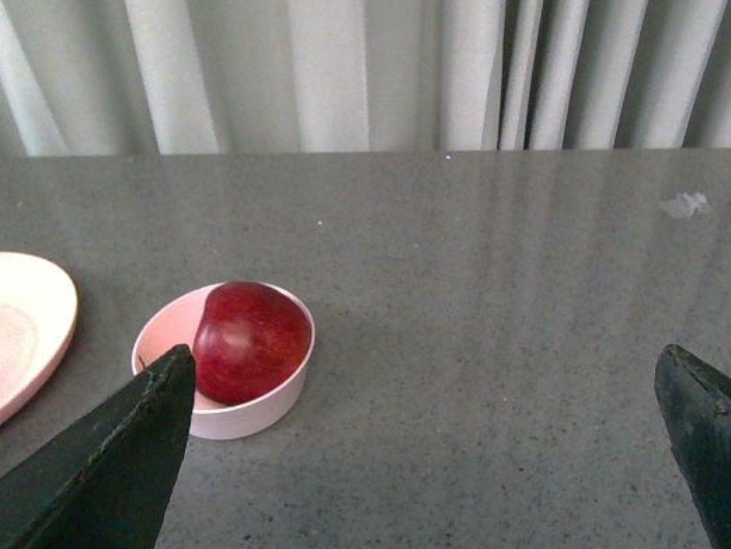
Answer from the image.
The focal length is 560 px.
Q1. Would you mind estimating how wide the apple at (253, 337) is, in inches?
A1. 2.7 inches

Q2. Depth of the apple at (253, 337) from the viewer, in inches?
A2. 13.7 inches

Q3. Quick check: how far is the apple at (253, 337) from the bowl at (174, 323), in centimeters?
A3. 10.2 centimeters

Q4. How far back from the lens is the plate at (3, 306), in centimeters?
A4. 47.1 centimeters

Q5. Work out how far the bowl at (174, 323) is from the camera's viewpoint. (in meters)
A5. 0.418 meters

